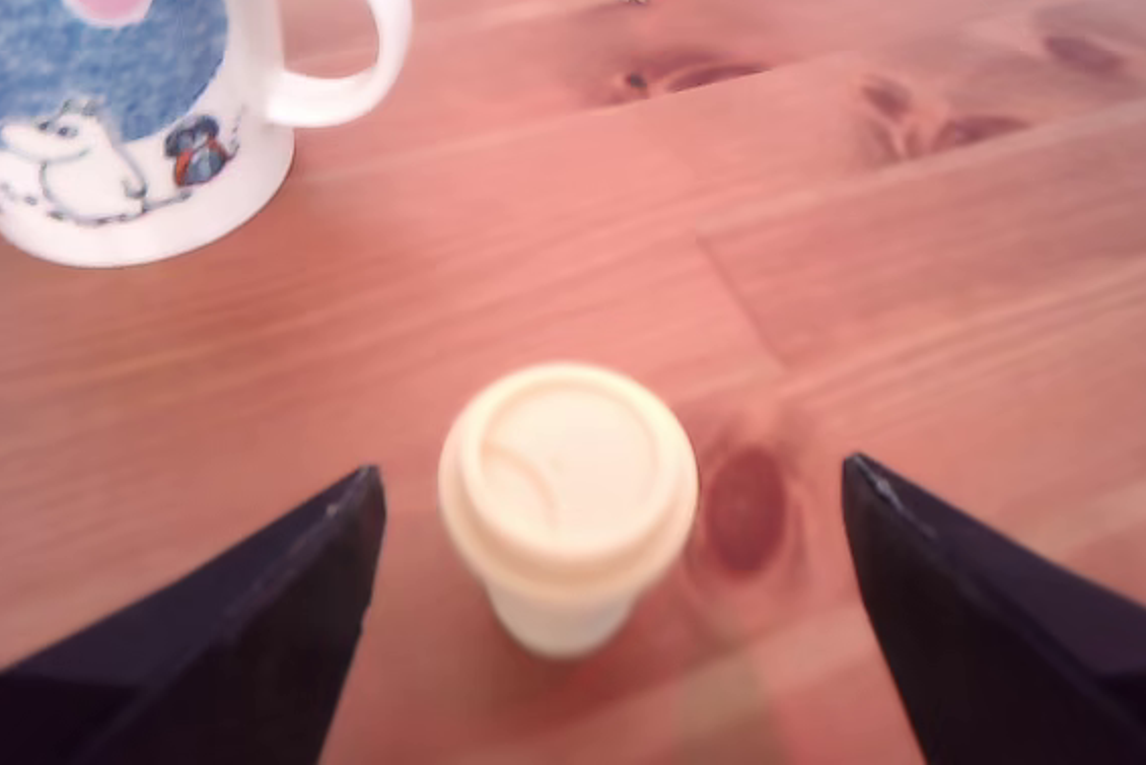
The real width of the white coffee cup at <568, 469> is roughly 0.036 m.
The z-distance from the camera to the white coffee cup at <568, 469> is 0.130 m.
